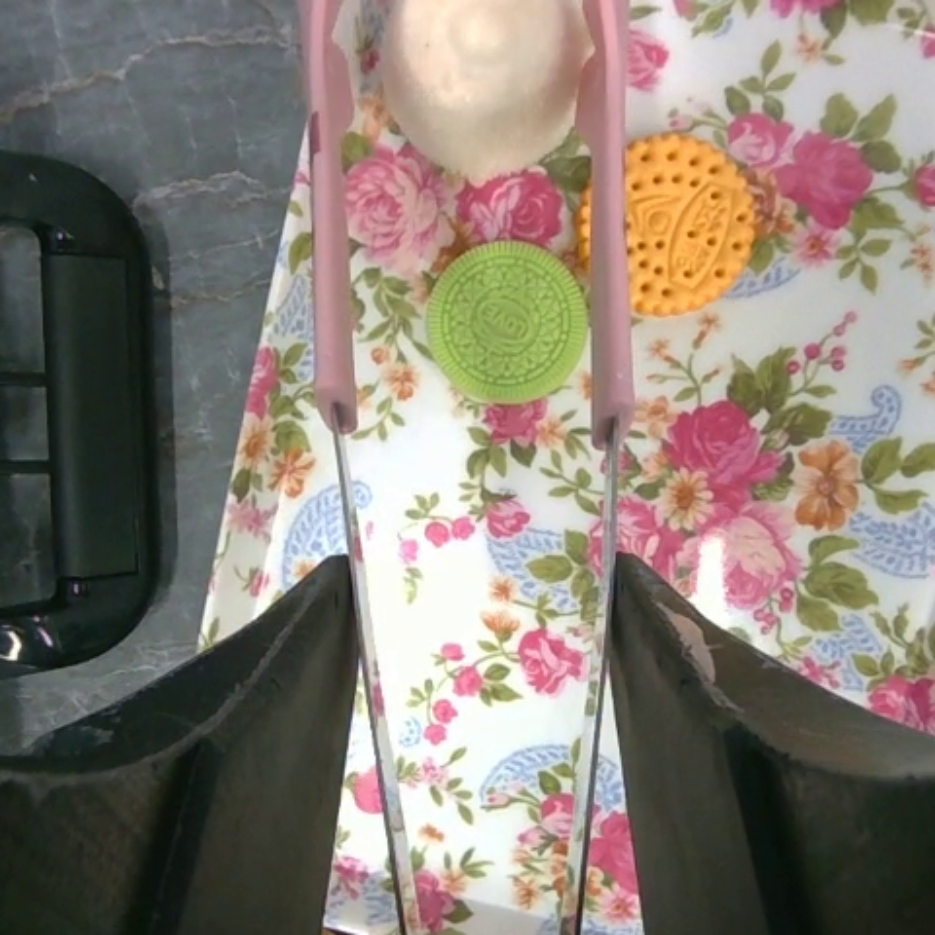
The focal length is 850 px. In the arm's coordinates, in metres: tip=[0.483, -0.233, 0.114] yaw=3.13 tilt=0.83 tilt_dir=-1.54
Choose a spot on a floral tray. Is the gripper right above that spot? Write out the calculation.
Floral tray: pixel (930, 125)
Spot straight below the gripper: (498, 518)
Offset right in the picture ≈ 0.119 m
Offset up in the picture ≈ 0.107 m
Picture right, in the arm's axes = (cos(yaw), sin(yaw)) = (cos(3.13), sin(3.13)) = (-1.000, 0.012)
Picture up, in the arm's axes = (-sin(yaw), cos(yaw)) = (-0.012, -1.000)
Move = offset right * picture right + offset up * picture up = 0.119 * (-1.000, 0.012) + 0.107 * (-0.012, -1.000) = (-0.120, -0.106) m
Target = tip + move = (0.483, -0.233) + (-0.120, -0.106) = (0.363, -0.339) m
Length of the move = sqrt((-0.120)^2 + (-0.106)^2) = 0.160 m
Lined up (within 0.02 m)? 0.160 >= 0.02, so no
